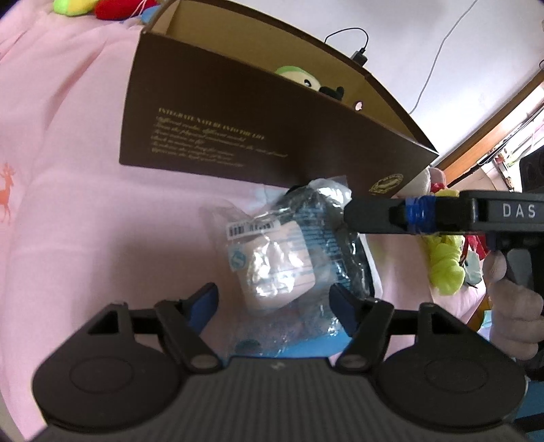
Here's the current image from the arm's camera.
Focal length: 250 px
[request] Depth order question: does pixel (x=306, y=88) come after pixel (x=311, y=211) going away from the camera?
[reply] No.
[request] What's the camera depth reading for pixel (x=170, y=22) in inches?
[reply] 8
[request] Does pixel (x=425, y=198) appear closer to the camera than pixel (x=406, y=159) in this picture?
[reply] Yes.
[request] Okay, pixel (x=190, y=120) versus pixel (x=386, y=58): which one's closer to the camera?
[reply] pixel (x=190, y=120)
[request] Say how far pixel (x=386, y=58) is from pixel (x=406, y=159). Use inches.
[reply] 29
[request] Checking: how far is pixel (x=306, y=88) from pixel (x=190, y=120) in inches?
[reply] 3
